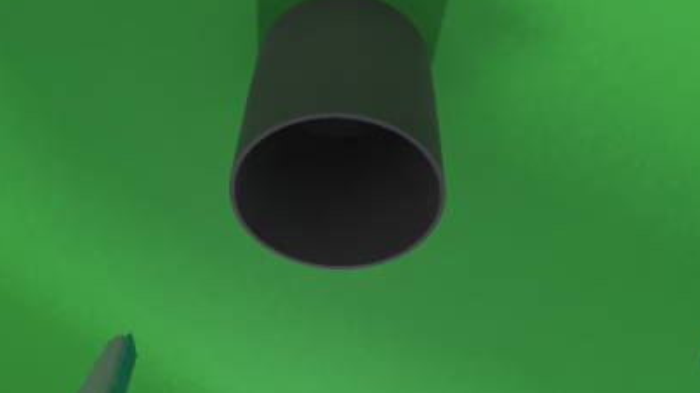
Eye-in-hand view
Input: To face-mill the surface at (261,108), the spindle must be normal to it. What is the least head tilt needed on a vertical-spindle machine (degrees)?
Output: around 89 deg
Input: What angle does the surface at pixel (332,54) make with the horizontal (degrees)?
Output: around 90 deg
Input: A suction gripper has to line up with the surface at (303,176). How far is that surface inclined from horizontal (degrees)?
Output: around 89 deg
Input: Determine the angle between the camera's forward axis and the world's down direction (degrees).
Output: around 44 deg
